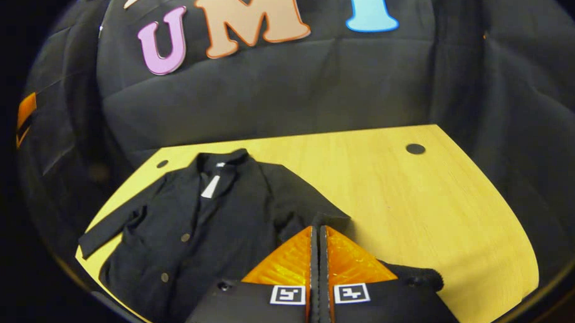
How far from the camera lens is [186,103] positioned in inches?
29.04

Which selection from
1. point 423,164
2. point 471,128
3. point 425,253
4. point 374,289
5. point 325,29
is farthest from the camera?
point 471,128

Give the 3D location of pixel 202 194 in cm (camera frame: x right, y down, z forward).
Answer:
(-21.8, 9.3, 49.1)

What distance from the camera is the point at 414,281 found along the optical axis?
0.198 feet

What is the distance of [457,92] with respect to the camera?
1.668ft

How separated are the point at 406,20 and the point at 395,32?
0.066 m

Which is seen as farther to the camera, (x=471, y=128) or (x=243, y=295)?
(x=471, y=128)

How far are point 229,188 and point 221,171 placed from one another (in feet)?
0.273

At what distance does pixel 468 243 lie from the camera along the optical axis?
0.699 feet

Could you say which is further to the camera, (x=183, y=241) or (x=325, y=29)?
(x=325, y=29)

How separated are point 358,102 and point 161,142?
2.940ft

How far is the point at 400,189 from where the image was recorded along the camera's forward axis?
375 millimetres

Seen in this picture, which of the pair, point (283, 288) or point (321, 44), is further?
point (321, 44)

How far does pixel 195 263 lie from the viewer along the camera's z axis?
0.983 ft

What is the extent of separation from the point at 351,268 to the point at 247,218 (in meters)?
0.328

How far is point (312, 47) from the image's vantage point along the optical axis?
544 millimetres

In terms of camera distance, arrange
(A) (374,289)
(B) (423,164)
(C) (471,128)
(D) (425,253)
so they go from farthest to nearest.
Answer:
1. (C) (471,128)
2. (B) (423,164)
3. (D) (425,253)
4. (A) (374,289)

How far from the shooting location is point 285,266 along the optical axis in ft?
0.302

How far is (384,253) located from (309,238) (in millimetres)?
218

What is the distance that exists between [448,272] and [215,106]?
0.853 m

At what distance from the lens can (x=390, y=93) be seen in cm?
57.7

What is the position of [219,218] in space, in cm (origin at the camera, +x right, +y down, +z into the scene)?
(-14.4, 13.4, 40.3)

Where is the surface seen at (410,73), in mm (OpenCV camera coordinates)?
(381, -323, 518)
